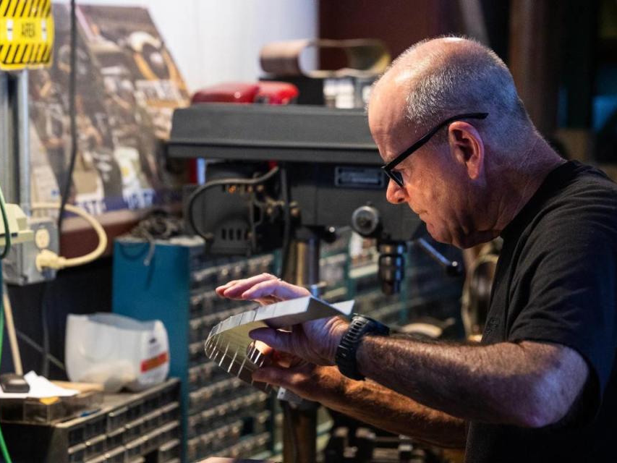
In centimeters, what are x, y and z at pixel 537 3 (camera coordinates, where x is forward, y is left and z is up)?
(563, -123, 123)

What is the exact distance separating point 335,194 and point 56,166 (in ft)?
2.85

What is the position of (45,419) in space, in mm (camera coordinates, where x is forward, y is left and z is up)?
(2564, 644, -462)

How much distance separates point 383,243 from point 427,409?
2.58 ft

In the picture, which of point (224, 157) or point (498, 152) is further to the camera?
point (224, 157)

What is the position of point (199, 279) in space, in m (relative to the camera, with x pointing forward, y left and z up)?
(3.24, 0.34, -0.15)

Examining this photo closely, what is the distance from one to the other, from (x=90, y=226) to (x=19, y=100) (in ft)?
2.07

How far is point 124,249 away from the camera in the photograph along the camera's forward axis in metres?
3.28

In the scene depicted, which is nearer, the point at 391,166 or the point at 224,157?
the point at 391,166

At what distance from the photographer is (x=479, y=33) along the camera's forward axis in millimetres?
5477

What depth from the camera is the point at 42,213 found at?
2.99 metres

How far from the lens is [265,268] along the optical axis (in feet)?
11.8

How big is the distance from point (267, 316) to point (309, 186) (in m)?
1.21

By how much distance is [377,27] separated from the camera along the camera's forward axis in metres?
5.11

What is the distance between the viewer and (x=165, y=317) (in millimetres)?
3238

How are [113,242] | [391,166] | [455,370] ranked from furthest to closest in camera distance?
1. [113,242]
2. [391,166]
3. [455,370]

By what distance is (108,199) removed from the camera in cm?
330

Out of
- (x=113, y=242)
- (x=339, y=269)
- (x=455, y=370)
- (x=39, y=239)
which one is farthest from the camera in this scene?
(x=339, y=269)

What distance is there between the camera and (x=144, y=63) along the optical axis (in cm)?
359

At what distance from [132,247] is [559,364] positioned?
197 cm

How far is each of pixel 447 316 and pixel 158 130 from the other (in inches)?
84.7

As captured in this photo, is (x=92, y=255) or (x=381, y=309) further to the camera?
(x=381, y=309)

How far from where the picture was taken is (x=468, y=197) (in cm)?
187
